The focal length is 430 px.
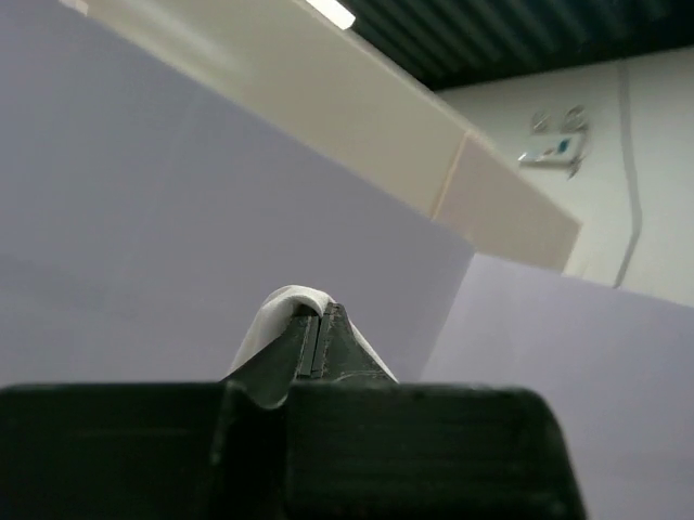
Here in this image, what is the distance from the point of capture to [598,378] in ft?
2.469

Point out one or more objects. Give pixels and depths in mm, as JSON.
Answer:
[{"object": "white shirt", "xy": [277, 314], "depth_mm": 138}]

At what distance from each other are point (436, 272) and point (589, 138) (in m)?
3.028

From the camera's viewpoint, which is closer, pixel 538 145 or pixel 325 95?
pixel 325 95

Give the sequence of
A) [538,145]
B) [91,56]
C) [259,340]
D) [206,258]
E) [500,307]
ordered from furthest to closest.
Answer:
1. [538,145]
2. [500,307]
3. [206,258]
4. [91,56]
5. [259,340]

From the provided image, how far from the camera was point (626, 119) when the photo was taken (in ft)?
10.155

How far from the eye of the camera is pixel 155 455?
3.1cm

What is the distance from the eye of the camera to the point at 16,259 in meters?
0.574

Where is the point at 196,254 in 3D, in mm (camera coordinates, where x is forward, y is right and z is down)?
(694, -232, -16)

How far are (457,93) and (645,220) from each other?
2563 mm

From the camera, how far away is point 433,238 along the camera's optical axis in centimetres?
94.5

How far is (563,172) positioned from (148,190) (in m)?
3.497

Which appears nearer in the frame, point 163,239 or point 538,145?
point 163,239

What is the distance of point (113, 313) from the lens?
0.666m

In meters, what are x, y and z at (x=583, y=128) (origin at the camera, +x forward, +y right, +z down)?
(3.334, 1.939, -1.075)

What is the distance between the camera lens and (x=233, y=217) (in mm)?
699

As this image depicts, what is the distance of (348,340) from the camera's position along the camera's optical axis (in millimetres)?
105

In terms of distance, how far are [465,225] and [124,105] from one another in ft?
2.471
